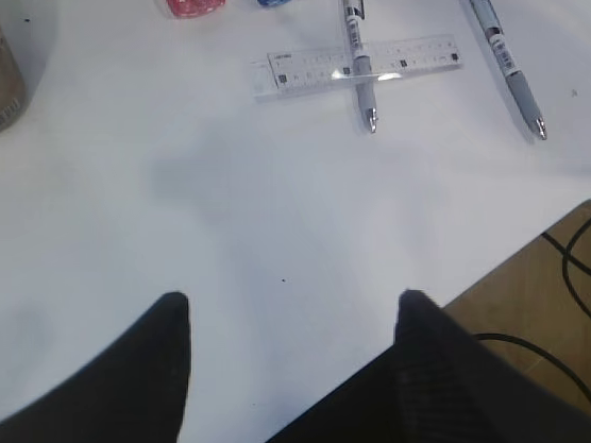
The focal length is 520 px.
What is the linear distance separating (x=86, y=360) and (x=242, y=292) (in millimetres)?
92

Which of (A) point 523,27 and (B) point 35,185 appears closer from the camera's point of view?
(B) point 35,185

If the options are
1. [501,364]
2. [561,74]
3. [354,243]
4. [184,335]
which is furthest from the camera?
[561,74]

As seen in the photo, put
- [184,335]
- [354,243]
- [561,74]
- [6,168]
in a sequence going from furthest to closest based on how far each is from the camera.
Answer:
[561,74]
[354,243]
[6,168]
[184,335]

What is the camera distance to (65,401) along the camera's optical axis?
7.6 cm

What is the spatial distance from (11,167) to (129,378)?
0.26 m

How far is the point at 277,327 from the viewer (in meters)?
0.32

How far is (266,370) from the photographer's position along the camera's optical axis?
12.24 inches

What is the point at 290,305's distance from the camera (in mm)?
323

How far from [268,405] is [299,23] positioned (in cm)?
25.6

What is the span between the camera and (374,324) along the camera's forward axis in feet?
1.10

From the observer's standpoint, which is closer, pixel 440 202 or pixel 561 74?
pixel 440 202

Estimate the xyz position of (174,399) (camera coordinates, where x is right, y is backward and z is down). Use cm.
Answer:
(-2.4, -10.7, 3.6)

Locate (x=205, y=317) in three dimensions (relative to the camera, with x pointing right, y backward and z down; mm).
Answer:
(-52, -308, 56)

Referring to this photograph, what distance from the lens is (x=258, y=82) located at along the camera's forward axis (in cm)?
35.1

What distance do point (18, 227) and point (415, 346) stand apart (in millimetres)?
258

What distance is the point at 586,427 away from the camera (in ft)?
0.23

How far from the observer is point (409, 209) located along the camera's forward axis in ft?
1.18

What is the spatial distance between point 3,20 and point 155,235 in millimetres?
163

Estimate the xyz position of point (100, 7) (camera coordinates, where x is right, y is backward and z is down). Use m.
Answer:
(-0.127, -0.333, -0.139)

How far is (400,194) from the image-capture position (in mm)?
360

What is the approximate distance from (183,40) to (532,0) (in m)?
0.29

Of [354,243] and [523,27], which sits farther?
[523,27]
